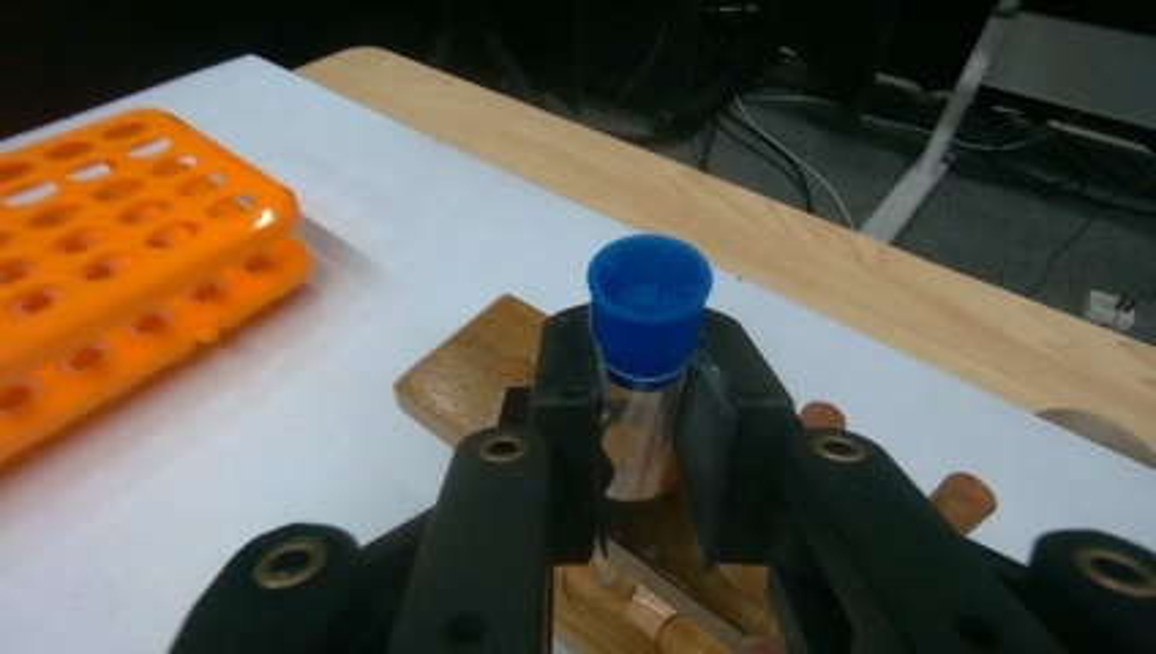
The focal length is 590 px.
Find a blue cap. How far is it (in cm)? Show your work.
Pixel: (647, 276)
Edges: (648, 235), (648, 388)
Span in the image = 388 - 235 = 153 px
True span: about 2.0 cm
Distance = focal length * true span / span in the image = 590 * 2.0 / 153 = 7.7 cm
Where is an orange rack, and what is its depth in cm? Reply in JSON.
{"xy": [151, 246], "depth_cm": 21.3}
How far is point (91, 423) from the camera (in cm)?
21.3
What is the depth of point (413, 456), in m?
0.205
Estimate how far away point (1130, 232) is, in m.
1.314
